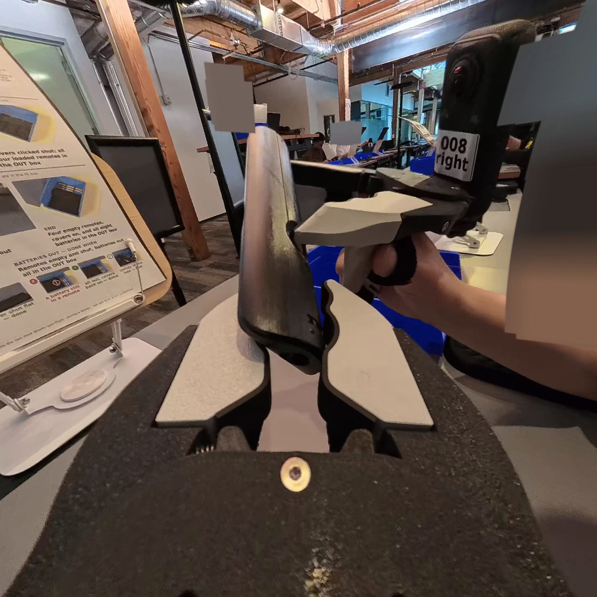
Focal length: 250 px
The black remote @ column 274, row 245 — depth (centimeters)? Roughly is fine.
9
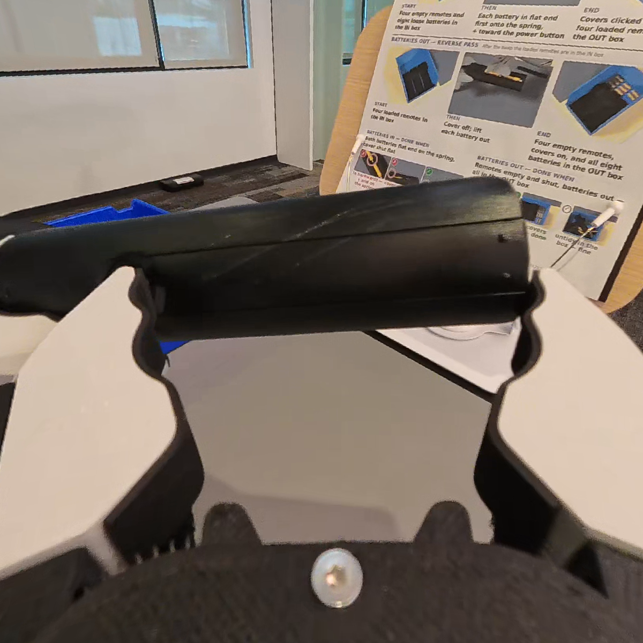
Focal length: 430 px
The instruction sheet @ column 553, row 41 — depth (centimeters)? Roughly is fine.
32
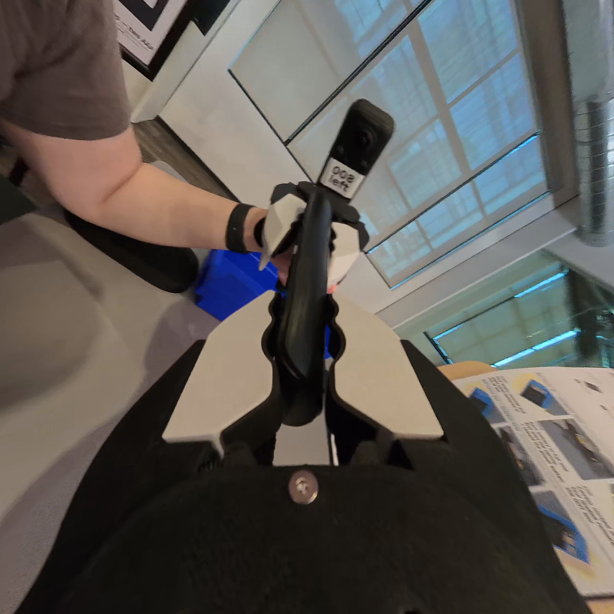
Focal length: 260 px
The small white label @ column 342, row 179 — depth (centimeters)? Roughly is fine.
27
